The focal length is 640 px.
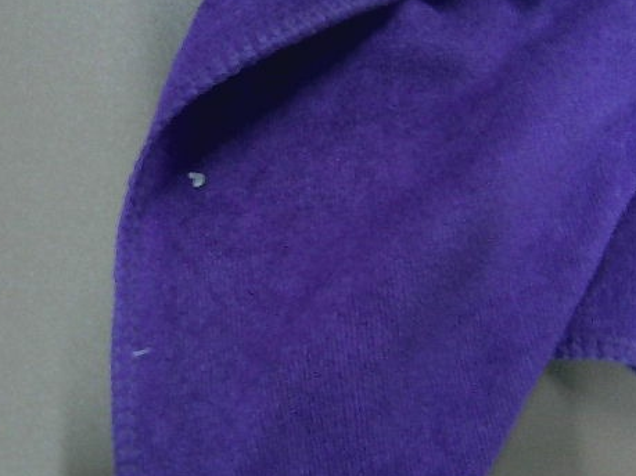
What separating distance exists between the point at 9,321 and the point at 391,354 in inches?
3.71

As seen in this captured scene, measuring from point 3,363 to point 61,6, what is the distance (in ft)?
0.30

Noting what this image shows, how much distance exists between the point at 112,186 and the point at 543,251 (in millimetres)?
112

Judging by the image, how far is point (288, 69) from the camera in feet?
0.55

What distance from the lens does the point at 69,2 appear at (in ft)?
0.54

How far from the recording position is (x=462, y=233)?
0.16 meters

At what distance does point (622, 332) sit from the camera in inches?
6.27

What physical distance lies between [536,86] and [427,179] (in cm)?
3.7

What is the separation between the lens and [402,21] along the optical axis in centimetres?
17.0

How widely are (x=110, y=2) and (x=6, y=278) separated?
0.08m

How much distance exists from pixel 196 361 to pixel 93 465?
0.04 metres

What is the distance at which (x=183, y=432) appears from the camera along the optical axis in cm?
15.2

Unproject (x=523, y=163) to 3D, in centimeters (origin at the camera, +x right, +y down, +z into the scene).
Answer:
(5.1, -1.8, 16.2)

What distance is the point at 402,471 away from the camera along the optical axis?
15.6cm

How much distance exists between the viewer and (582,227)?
16.9cm

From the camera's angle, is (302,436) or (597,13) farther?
(597,13)

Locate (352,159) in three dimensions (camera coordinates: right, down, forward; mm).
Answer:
(9, -20, 167)

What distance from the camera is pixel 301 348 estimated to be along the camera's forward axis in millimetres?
156

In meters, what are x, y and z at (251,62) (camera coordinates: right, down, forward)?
(-0.016, -0.041, 0.150)
